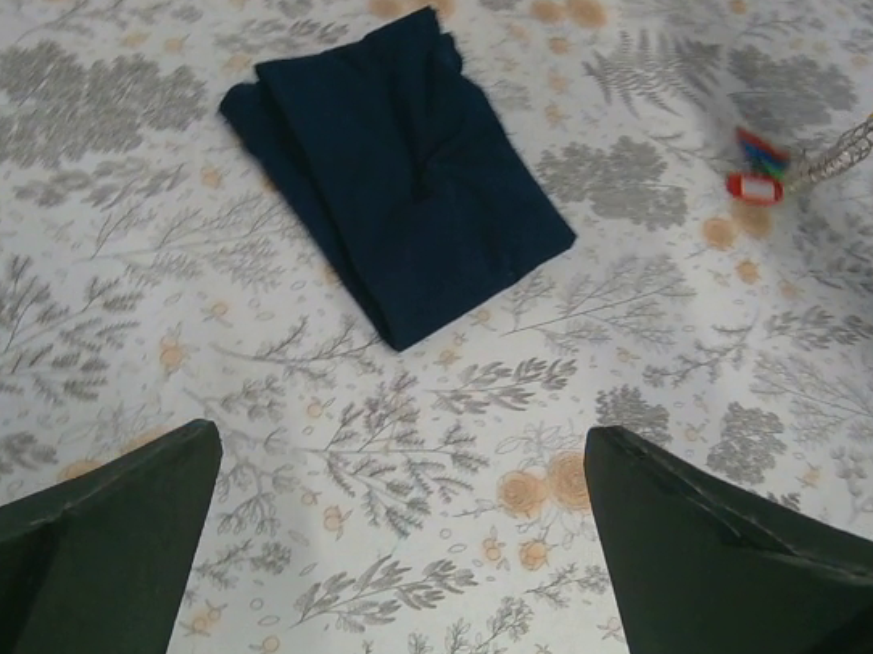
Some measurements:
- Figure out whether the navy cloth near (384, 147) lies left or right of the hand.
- Going by the photo, left.
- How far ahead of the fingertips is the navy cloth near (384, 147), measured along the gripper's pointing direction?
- 302 millimetres in the pointing direction.
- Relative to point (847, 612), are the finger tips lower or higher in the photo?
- The finger tips are higher in the photo.
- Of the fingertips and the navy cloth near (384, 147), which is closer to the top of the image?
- The navy cloth near (384, 147) is nearer the top of the image than the fingertips.
